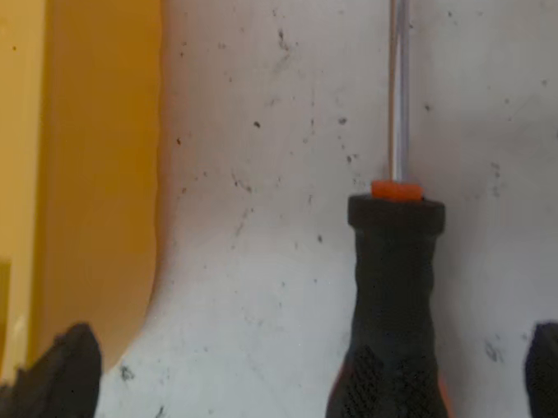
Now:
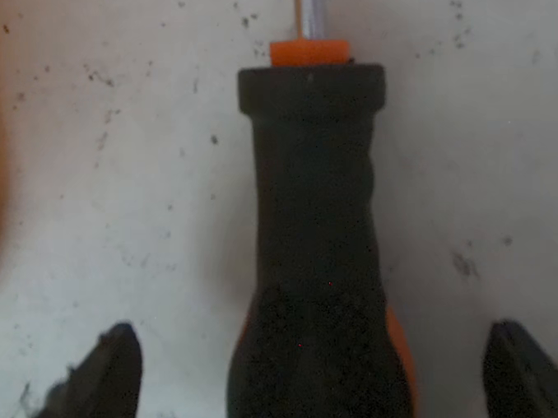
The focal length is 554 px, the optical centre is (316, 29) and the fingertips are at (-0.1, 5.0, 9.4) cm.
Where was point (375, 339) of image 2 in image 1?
[429, 389]
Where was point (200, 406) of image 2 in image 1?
out of view
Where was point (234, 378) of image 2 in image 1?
[331, 413]
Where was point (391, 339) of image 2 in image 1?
[441, 397]
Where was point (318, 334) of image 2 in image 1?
[393, 385]
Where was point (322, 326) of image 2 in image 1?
[395, 380]
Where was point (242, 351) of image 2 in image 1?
[337, 393]
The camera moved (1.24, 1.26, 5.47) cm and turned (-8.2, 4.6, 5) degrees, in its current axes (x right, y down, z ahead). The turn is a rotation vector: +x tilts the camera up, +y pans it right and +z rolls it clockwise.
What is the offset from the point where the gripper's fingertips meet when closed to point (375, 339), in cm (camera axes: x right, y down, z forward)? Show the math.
In image 1: (429, 389)
Lens distortion: small, but non-square pixels can throw off triangulation
Depth ≈ 8.3 cm
Right of the camera ≈ 0.9 cm
Down from the camera ≈ 4.3 cm
From the fingertips = (right, down, depth) − fingertips = (0.9, 4.3, 8.3) − (-0.1, 5.0, 9.4) = (1.0, -0.7, -1.1) cm
Between the fingers? maybe
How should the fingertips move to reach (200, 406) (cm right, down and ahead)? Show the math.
In image 1: out of view, so can't triangulate
Depth ≈ 11.2 cm
Right of the camera ≈ -2.3 cm
Down from the camera ≈ 7.1 cm
From the fingertips = (right, down, depth) − fingertips = (-2.3, 7.1, 11.2) − (-0.1, 5.0, 9.4) = (-2.2, 2.1, 1.8) cm
Between the fingers? no
